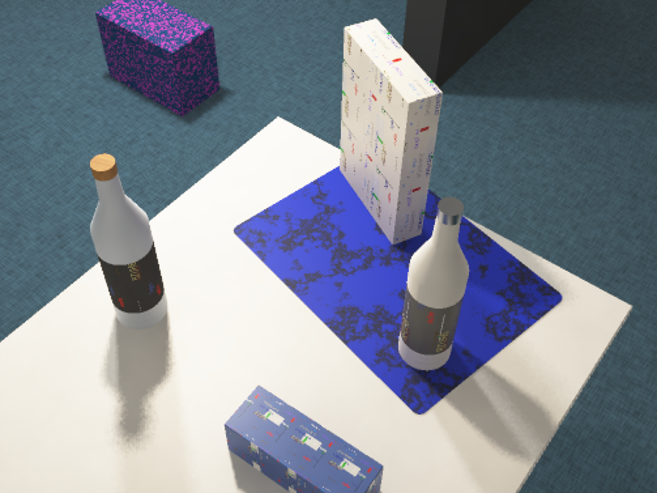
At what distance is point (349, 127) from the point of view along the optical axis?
4.245 feet

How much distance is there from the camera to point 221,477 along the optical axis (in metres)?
1.047

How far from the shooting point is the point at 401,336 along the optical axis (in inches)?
44.71

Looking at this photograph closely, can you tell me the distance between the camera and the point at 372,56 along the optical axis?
3.718 ft

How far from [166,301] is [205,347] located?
0.095 m

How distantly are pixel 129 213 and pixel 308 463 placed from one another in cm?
38.4

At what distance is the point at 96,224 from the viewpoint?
104.4cm

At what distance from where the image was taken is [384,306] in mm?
1219

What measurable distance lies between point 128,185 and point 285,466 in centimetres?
162.7

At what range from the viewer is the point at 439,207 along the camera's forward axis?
0.941 meters

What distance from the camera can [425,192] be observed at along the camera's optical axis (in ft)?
4.047

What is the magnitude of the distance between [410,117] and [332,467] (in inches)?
18.34

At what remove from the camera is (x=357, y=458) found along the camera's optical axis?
99.1cm

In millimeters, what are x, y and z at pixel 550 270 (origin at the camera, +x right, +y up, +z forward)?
(349, -37, 1270)

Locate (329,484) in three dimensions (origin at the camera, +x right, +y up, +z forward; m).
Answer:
(0.002, -0.281, 0.969)

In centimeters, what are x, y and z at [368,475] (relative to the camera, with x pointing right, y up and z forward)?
(4.9, -27.3, 97.7)
